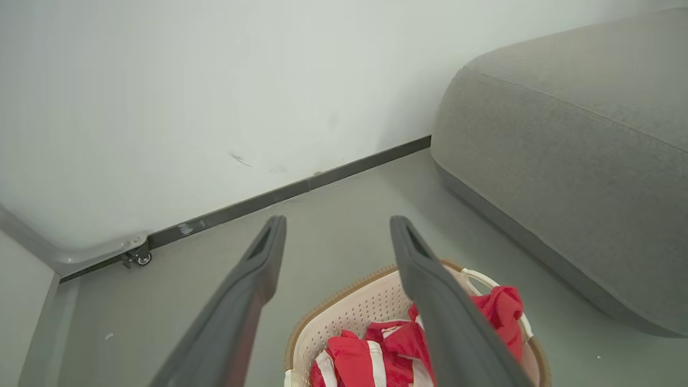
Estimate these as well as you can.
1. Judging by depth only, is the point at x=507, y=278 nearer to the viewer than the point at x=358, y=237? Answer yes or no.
yes
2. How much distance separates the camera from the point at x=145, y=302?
About 60.3 cm from the camera.
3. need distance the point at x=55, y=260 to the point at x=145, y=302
~23.7 cm
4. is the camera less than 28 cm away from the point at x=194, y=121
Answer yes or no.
no
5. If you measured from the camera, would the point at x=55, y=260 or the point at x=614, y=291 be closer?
The point at x=614, y=291.
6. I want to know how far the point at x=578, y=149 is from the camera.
About 37.9 cm.
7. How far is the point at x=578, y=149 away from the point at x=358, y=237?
Around 47.2 cm, point to point.
